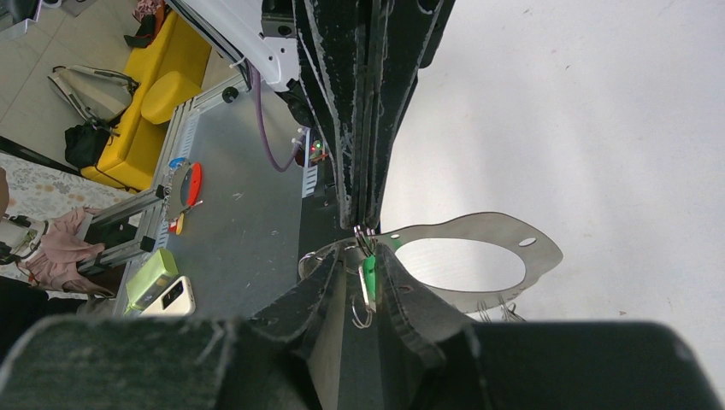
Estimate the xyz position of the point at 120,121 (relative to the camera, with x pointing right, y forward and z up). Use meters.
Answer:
(-1.517, 2.294, 0.544)

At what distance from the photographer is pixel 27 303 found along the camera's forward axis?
0.89 metres

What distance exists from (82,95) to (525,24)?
2.66 meters

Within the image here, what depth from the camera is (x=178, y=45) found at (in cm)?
265.3

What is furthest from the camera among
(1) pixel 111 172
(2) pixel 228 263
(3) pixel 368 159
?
(1) pixel 111 172

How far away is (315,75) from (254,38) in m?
0.36

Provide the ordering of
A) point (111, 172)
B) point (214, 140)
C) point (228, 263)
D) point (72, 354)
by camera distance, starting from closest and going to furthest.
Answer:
point (72, 354) < point (228, 263) < point (214, 140) < point (111, 172)

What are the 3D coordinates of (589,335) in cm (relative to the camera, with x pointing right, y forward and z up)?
(2.0, 3.2, -1.1)

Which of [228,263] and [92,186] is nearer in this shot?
[228,263]

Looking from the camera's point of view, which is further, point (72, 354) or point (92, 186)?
point (92, 186)

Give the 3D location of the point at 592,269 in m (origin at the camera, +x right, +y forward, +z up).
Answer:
(0.222, 0.353, -0.059)

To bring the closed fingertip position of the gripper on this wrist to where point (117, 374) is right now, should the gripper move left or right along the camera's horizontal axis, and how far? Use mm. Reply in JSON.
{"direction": "left", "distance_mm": 19}

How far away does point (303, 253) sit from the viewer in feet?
1.78

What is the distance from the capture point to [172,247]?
71.4cm

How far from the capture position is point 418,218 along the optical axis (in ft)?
1.55

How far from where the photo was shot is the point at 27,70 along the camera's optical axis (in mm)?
2155

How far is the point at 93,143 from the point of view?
219.4cm

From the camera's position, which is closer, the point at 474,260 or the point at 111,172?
the point at 474,260

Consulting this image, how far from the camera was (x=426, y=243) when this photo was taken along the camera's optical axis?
1.484 ft

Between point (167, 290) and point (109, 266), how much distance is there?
0.25m

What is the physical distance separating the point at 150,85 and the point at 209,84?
1.330ft

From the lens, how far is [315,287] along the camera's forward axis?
0.10 metres

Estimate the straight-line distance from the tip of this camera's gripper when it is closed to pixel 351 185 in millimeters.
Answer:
31

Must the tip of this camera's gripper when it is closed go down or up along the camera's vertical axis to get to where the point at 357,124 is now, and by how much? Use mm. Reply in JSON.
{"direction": "up", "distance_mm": 46}

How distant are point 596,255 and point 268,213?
0.47 m

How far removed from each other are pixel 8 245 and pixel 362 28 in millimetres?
1051

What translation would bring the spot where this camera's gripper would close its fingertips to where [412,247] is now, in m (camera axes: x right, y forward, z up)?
(0.063, 0.308, -0.031)
